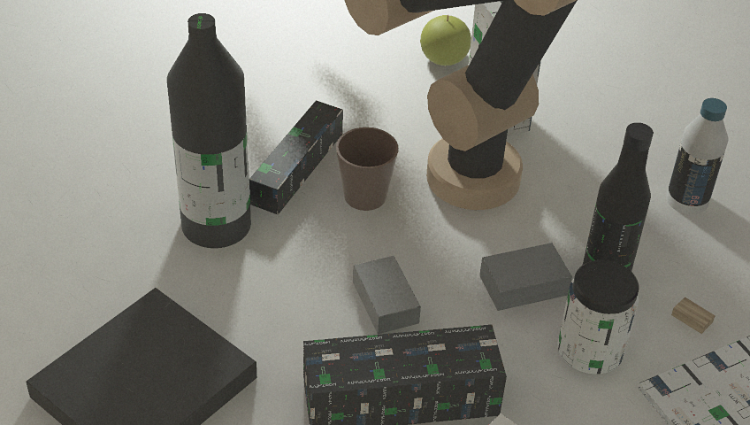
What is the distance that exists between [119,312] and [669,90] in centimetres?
86.0

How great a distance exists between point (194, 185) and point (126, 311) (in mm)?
169

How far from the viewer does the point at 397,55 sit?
1847 millimetres

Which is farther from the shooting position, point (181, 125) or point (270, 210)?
point (270, 210)

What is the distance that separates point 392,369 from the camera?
4.358ft

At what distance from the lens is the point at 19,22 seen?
73.69 inches

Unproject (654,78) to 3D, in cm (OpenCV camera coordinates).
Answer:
(41.1, -19.7, 182.9)

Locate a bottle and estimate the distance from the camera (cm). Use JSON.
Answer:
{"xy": [622, 203], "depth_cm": 141.9}

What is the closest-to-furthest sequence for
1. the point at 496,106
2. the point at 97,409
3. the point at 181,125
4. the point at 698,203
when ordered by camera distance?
the point at 97,409 < the point at 181,125 < the point at 496,106 < the point at 698,203

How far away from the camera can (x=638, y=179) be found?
55.40 inches

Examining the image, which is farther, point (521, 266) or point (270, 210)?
point (270, 210)

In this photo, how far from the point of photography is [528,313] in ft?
4.88

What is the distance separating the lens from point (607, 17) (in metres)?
1.94

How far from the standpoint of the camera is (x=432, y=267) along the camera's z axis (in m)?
1.54

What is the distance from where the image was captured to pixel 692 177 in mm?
1580

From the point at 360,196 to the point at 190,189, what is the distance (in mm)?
224

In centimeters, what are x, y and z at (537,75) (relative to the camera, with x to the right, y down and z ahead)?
(21.7, -18.3, 166.3)

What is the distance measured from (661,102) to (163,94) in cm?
71.3
